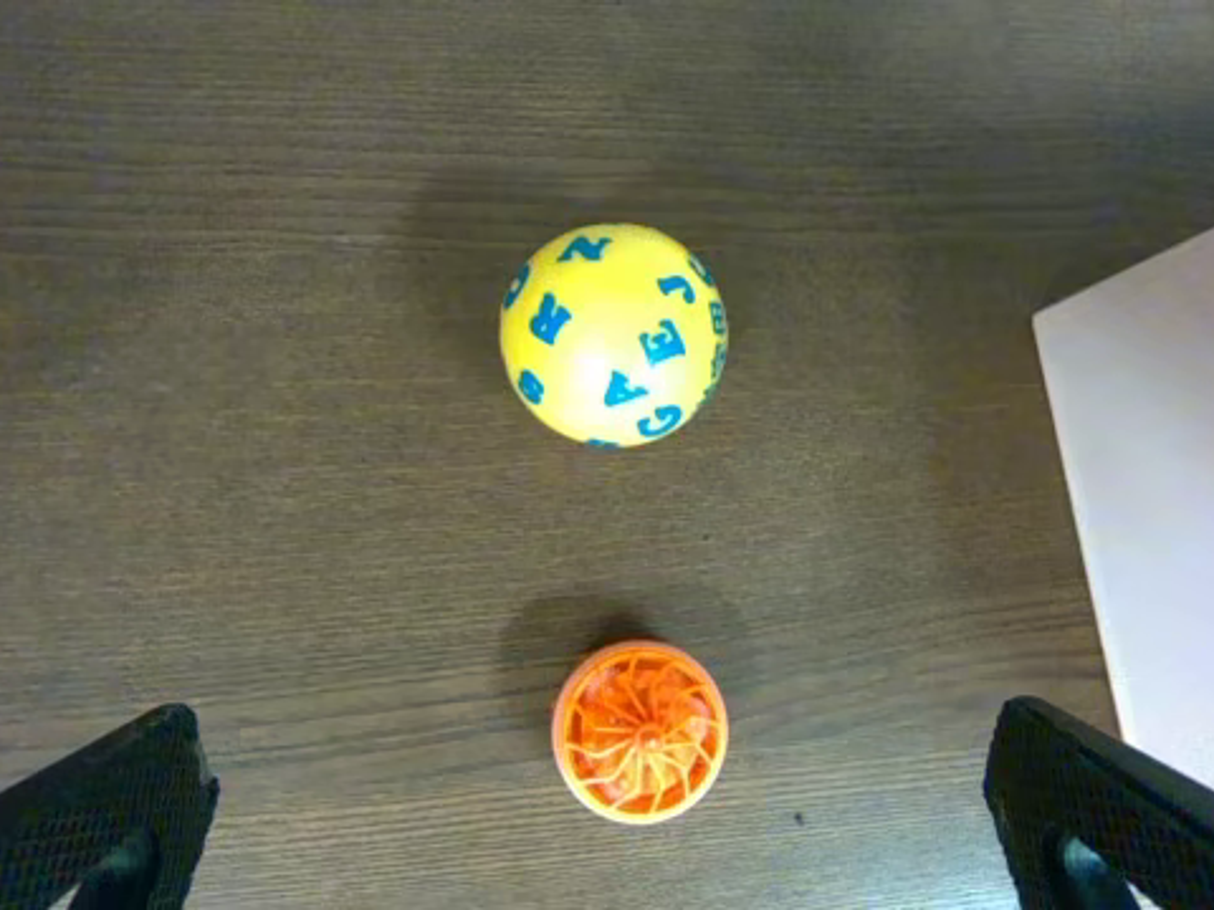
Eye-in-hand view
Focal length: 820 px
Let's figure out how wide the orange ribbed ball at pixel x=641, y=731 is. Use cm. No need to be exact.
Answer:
5
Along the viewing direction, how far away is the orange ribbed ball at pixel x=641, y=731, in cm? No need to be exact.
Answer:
24
